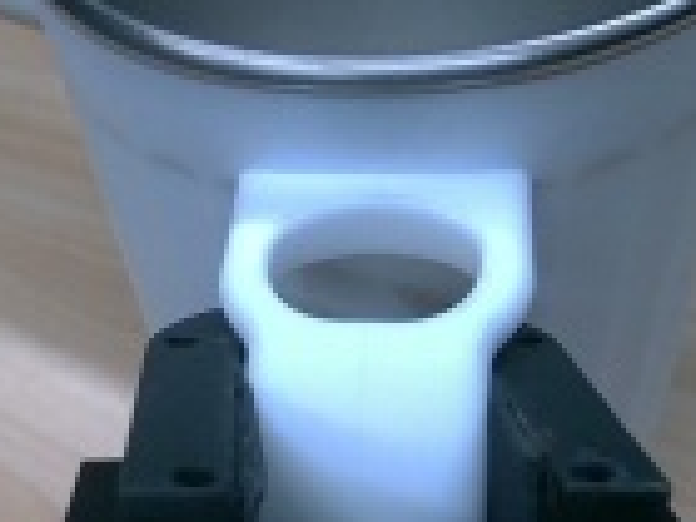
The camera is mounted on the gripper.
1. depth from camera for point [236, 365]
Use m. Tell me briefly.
From where the picture was taken, point [236, 365] is about 0.084 m away.
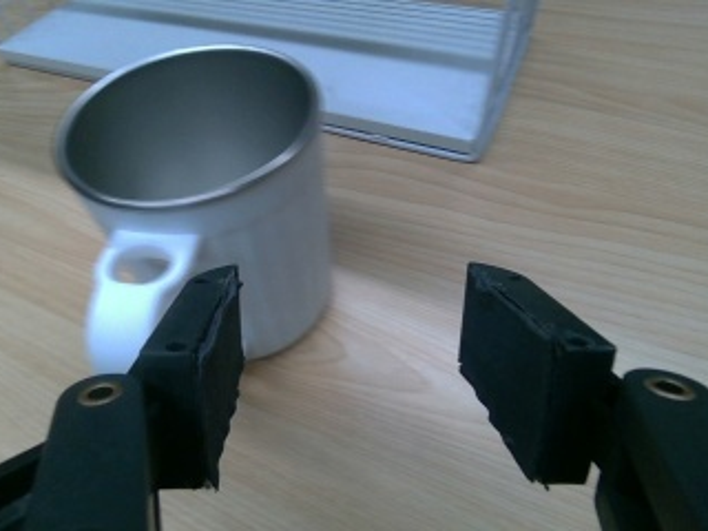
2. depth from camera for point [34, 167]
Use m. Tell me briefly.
From where the picture was taken, point [34, 167] is about 0.294 m away.
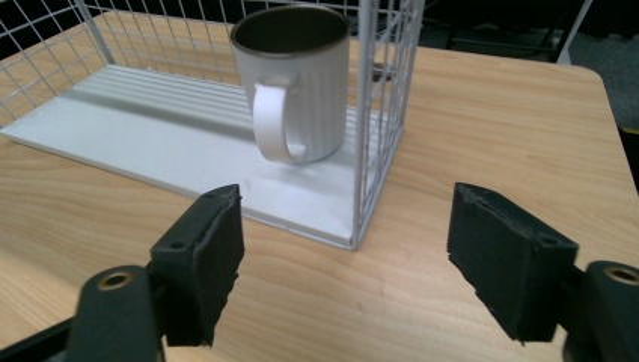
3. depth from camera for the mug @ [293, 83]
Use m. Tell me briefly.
From where the picture was taken, the mug @ [293, 83] is about 0.214 m away.
